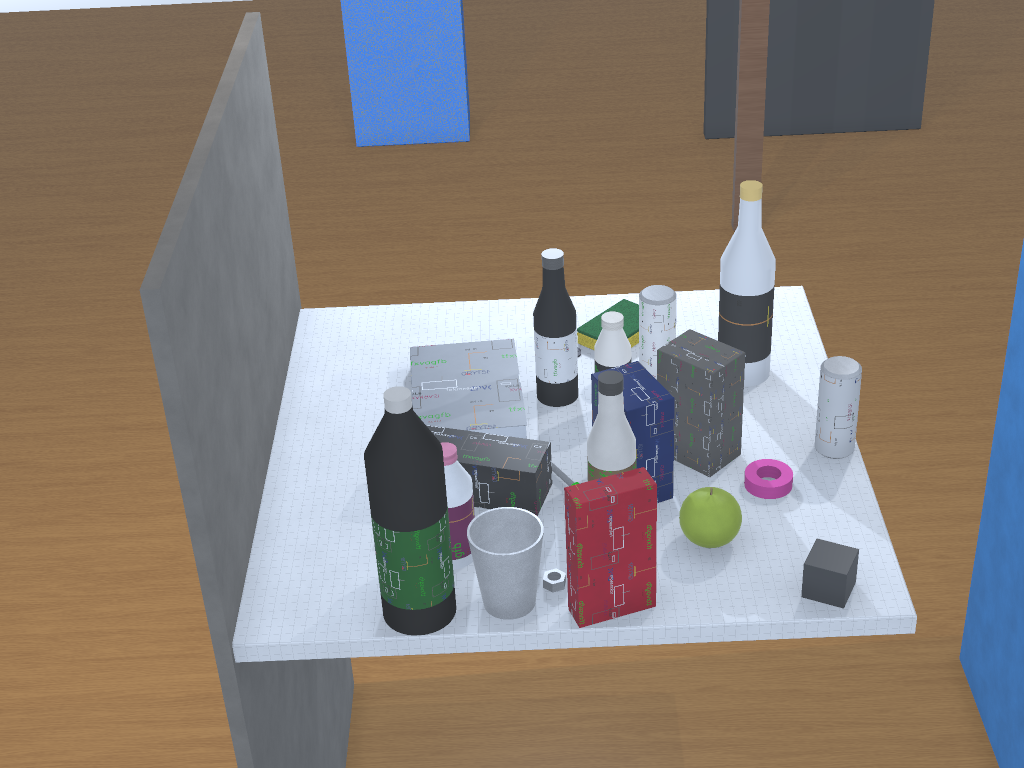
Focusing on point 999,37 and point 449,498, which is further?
point 999,37

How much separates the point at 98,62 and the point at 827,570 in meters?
4.600

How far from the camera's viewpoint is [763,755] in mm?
2723

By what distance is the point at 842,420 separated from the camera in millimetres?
2014

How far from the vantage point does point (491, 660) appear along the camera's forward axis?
2.957 m

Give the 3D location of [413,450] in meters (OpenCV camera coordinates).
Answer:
(-0.107, 0.072, 1.674)

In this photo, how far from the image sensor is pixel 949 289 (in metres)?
4.050

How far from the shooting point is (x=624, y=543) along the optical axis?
1753 mm

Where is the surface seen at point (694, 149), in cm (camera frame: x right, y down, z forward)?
(57.6, -74.0, 484.8)

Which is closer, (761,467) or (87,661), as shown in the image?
(761,467)

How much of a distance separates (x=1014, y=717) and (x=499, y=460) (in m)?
1.148

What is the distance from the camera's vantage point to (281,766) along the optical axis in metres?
2.095

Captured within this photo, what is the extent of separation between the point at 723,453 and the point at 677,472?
66 mm

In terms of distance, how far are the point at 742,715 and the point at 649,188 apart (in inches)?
85.90

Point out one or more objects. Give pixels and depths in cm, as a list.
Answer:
- bottle (555, 336): 212.2 cm
- book (469, 387): 217.4 cm

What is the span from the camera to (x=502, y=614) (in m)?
1.812

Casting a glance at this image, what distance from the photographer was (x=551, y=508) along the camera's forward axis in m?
1.991

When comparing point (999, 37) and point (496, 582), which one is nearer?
point (496, 582)
